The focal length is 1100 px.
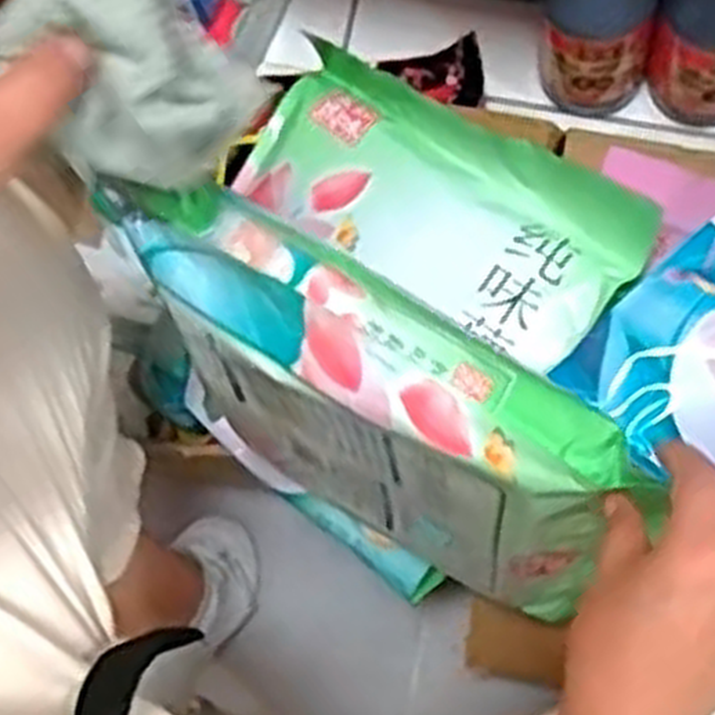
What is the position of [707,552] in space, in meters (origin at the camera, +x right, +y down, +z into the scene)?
(0.138, 0.076, 0.414)

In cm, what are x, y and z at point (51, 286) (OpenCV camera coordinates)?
(-15.6, -3.3, 62.3)

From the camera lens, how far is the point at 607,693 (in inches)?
15.87

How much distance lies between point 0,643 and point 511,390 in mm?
278

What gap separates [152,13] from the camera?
45.0 centimetres

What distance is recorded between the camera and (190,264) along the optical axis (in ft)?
1.826

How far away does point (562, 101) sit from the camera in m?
0.874

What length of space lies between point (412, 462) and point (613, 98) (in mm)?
441

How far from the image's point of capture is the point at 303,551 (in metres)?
0.984

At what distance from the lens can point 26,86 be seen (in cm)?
44.5

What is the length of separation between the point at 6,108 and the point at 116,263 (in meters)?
0.582

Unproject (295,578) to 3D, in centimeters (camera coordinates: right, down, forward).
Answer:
(-5.4, 19.7, 97.6)

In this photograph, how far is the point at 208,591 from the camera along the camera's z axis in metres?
0.864

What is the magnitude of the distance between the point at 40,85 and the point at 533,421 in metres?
0.237

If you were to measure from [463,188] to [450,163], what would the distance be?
0.022 m

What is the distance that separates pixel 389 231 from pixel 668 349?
20.9 cm

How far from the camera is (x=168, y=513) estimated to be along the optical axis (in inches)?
39.02

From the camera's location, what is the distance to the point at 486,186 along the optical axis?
0.764 metres
